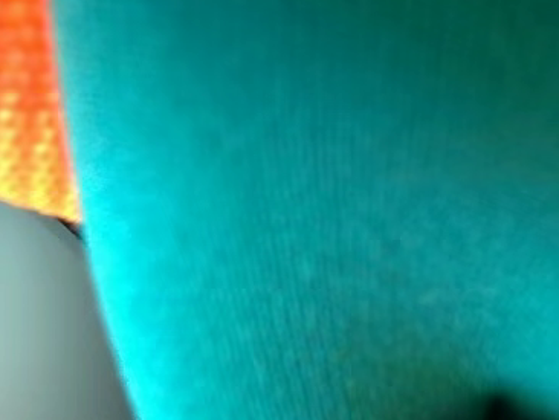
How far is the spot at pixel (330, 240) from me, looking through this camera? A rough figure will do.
0.05 m
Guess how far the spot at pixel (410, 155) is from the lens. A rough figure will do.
0.05 m
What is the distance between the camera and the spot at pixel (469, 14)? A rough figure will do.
0.05 m
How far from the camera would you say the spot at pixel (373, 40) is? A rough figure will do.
0.05 m
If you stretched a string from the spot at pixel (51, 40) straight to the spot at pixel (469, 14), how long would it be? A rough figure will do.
0.03 m
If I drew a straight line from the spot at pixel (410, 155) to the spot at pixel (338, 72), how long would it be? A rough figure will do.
0.01 m
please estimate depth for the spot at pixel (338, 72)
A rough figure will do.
0.05 m
